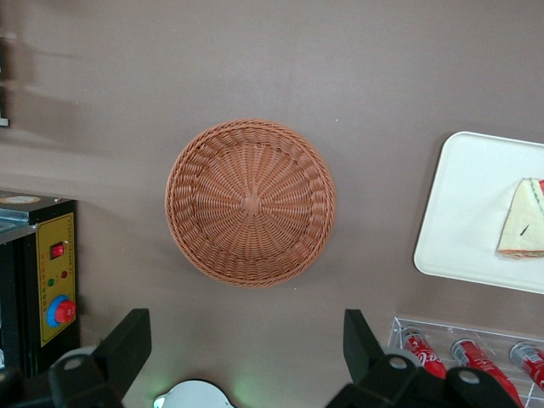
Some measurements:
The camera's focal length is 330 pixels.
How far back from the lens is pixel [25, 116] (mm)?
610mm
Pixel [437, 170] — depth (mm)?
584mm
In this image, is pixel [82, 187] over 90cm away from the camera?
no
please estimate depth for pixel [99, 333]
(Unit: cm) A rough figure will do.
70cm
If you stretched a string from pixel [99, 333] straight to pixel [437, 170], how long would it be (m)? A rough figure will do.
0.75m
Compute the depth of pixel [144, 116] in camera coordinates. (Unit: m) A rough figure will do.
0.60m
